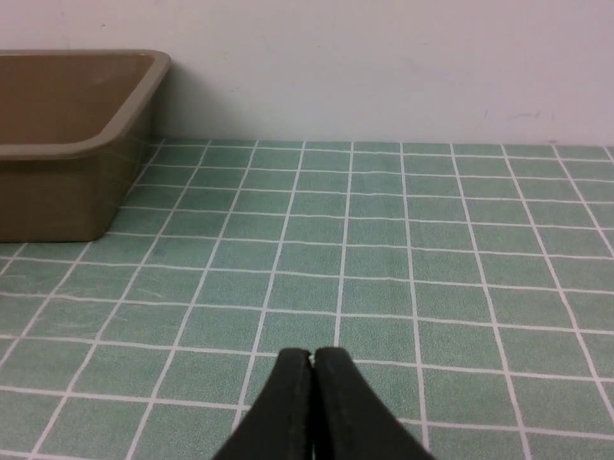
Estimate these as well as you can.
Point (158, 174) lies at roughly 54.4 cm from the camera.
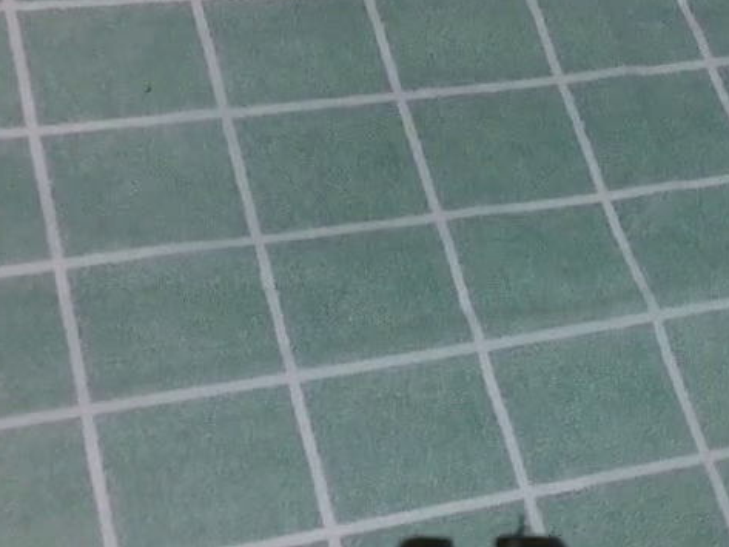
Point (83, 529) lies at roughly 30.0 cm from the camera.
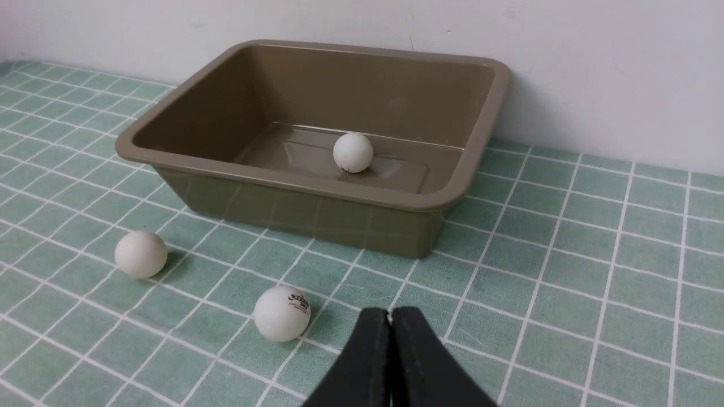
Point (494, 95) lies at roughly 45.2 cm from the camera.
